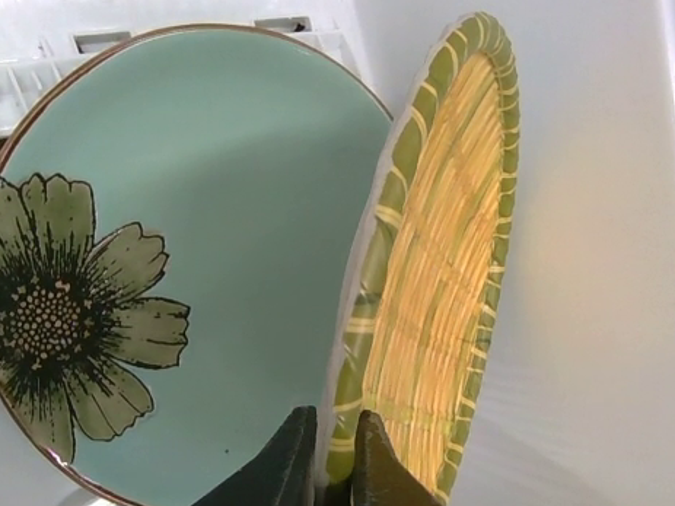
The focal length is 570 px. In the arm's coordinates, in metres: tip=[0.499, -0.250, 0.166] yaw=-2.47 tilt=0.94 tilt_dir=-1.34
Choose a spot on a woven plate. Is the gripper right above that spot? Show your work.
Woven plate: at (427, 290)
Spot straight below the gripper: (213, 375)
Error right in the picture: about 0.044 m
Error up in the picture: about 0.036 m
Picture right, in the arm's axes = (cos(yaw), sin(yaw)) = (cos(-2.47), sin(-2.47)) = (-0.783, -0.622)
Picture up, in the arm's axes = (-sin(yaw), cos(yaw)) = (0.622, -0.783)
Move = error right * picture right + error up * picture up = 0.044 * (-0.783, -0.622) + 0.036 * (0.622, -0.783) = (-0.012, -0.056) m
New position = tip + move = (0.499, -0.250) + (-0.012, -0.056) = (0.487, -0.306) m
Length of the move = sqrt((-0.012)^2 + (-0.056)^2) = 0.057 m
Lined up (within 0.02 m)? 0.057 >= 0.02, so no
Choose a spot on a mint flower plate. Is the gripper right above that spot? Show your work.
Mint flower plate: at (169, 215)
Spot straight below the gripper: (213, 375)
Error right in the picture: about -0.020 m
Error up in the picture: about 0.067 m
Picture right, in the arm's axes = (cos(yaw), sin(yaw)) = (cos(-2.47), sin(-2.47)) = (-0.783, -0.622)
Picture up, in the arm's axes = (-sin(yaw), cos(yaw)) = (0.622, -0.783)
Move = error right * picture right + error up * picture up = -0.020 * (-0.783, -0.622) + 0.067 * (0.622, -0.783) = (0.057, -0.040) m
New position = tip + move = (0.499, -0.250) + (0.057, -0.040) = (0.556, -0.290) m
Length of the move = sqrt(0.057^2 + (-0.040)^2) = 0.070 m
Lined up (within 0.02 m)? 0.070 >= 0.02, so no
